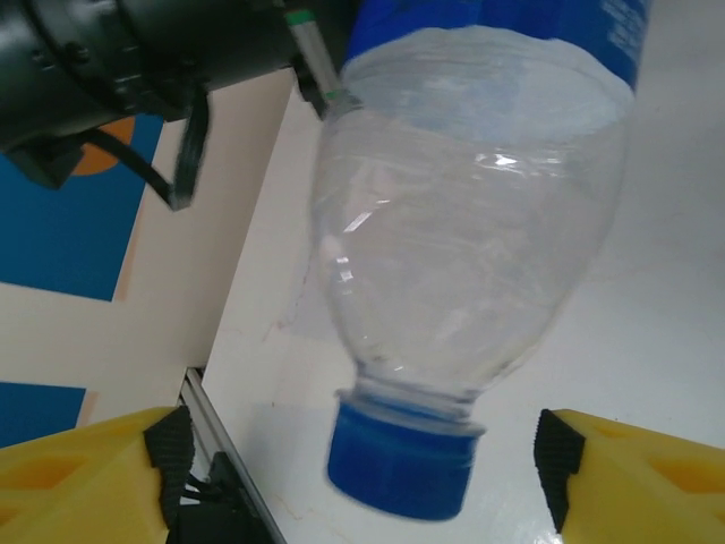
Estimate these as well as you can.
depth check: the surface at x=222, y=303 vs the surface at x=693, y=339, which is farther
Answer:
The surface at x=222, y=303
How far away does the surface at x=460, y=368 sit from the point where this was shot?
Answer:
Roughly 88 mm
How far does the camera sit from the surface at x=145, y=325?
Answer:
Roughly 618 mm
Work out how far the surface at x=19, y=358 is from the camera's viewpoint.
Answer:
Roughly 546 mm
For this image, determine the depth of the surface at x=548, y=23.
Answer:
Roughly 86 mm
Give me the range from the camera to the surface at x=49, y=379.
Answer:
Roughly 567 mm
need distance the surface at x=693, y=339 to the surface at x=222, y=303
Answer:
Roughly 605 mm
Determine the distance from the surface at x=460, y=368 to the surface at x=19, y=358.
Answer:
Roughly 642 mm
